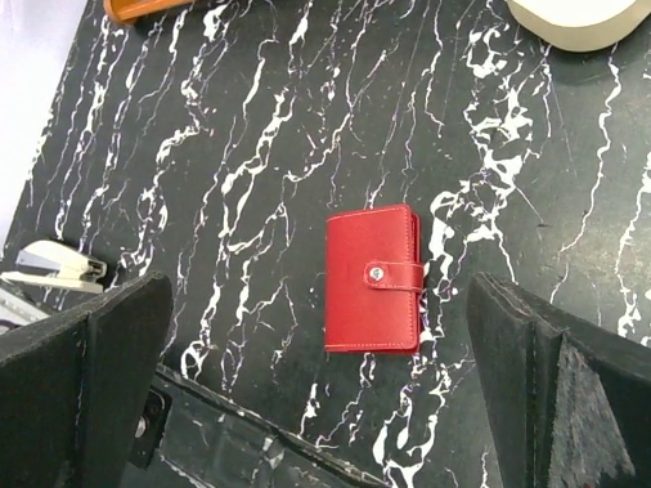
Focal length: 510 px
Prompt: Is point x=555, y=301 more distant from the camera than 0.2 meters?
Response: Yep

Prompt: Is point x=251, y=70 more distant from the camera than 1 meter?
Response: Nope

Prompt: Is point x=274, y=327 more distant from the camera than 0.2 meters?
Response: Yep

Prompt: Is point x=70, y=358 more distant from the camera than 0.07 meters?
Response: Yep

